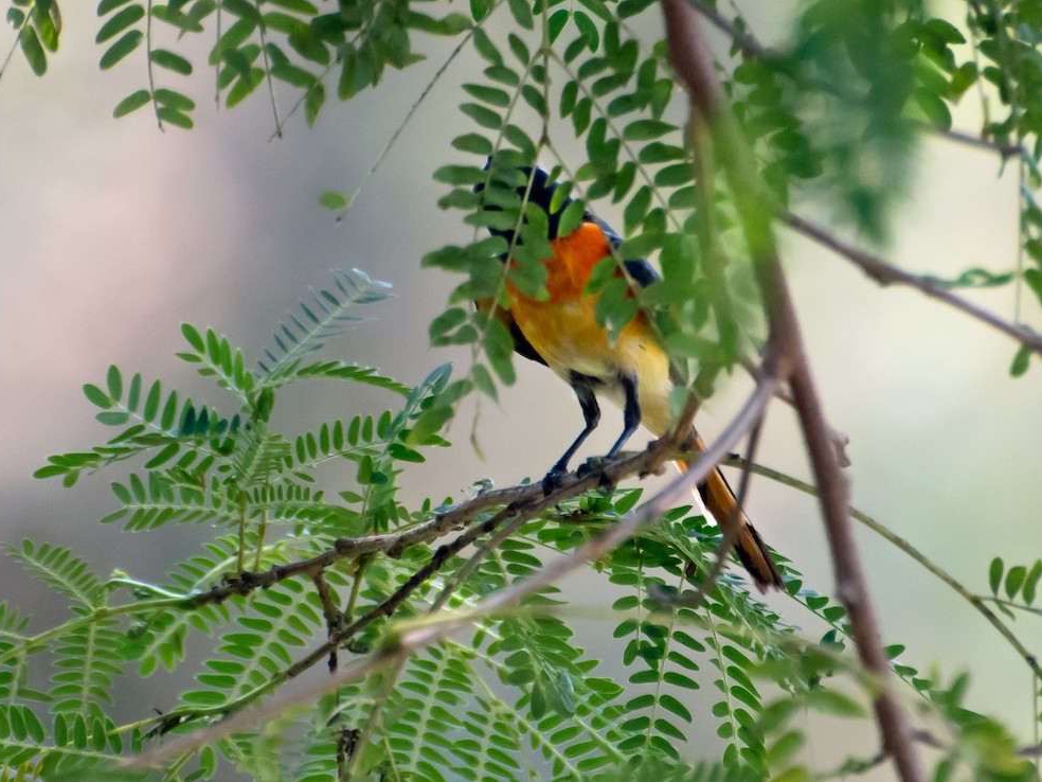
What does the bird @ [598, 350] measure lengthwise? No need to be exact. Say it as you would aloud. Fourteen centimetres
